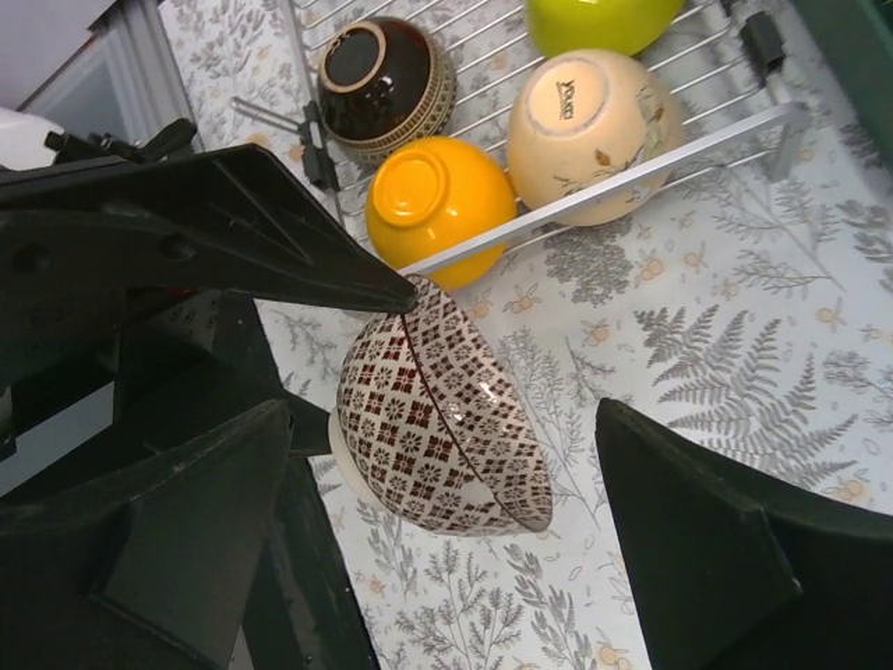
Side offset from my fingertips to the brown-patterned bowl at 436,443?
0.2 centimeters left
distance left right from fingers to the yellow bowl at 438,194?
0.5 centimeters left
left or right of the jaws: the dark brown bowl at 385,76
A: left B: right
A
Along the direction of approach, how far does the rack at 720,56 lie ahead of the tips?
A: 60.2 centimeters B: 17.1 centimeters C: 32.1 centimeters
C
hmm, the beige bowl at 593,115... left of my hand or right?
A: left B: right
B
